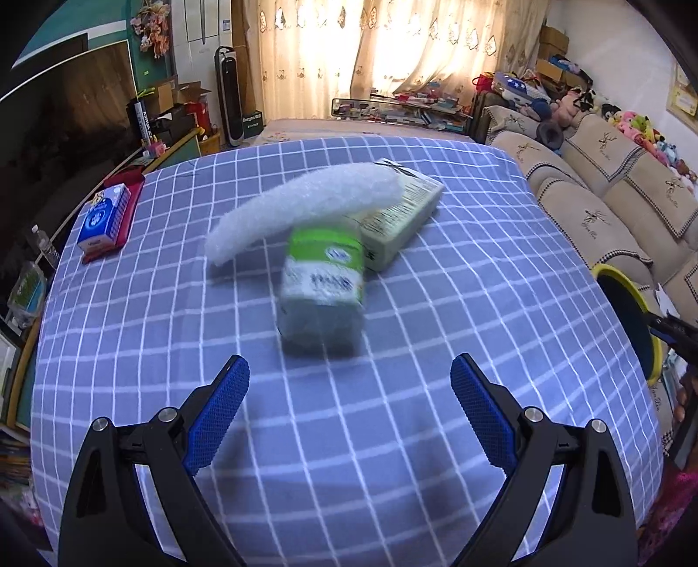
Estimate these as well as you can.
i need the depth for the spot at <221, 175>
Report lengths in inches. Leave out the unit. 10.1
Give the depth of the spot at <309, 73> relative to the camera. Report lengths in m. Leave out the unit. 1.876
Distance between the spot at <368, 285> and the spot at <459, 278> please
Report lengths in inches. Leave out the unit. 2.9
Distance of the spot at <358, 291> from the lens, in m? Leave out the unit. 0.133
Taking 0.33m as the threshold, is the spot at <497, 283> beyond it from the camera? No.
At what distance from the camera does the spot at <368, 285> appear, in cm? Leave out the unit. 18.9
